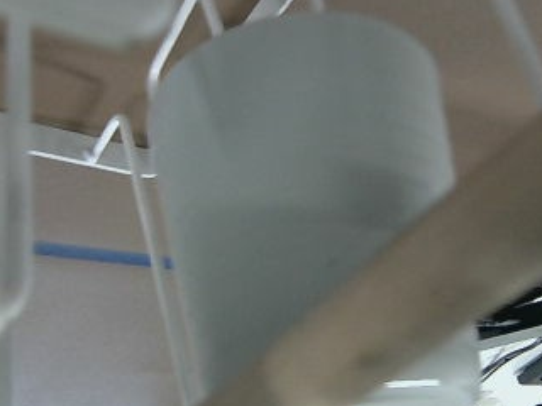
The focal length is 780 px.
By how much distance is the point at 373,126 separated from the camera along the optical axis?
0.161m

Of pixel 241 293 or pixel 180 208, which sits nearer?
pixel 241 293

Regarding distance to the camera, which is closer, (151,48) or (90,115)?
(151,48)

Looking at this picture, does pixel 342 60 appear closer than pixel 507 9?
Yes

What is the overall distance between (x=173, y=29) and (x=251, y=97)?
10.6 cm

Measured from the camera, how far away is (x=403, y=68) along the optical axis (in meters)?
0.173

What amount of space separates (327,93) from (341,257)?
37 millimetres

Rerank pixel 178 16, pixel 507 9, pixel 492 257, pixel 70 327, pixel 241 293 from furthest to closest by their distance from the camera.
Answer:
pixel 70 327, pixel 507 9, pixel 178 16, pixel 241 293, pixel 492 257

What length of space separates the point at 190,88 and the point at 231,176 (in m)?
0.029

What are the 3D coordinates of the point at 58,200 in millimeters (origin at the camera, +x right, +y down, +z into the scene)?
(-88, -1, 338)

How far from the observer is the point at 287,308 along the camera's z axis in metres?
0.146

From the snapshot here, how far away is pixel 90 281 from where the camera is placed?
0.395 m

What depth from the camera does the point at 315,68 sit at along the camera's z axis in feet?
0.545

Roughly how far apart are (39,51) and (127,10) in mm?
220

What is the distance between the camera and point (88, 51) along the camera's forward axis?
0.901ft

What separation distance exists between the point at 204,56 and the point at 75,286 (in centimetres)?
24.2

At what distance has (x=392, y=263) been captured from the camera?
85 millimetres

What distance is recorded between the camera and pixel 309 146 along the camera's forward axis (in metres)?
0.158

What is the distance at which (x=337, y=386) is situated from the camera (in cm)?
9.4

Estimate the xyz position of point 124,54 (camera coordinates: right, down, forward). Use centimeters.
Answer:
(-5.0, -5.1, 27.7)

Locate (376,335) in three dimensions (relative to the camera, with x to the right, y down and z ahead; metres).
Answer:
(0.012, 0.015, 0.087)

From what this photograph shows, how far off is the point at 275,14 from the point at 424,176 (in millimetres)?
121

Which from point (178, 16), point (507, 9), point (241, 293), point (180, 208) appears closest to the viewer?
point (241, 293)
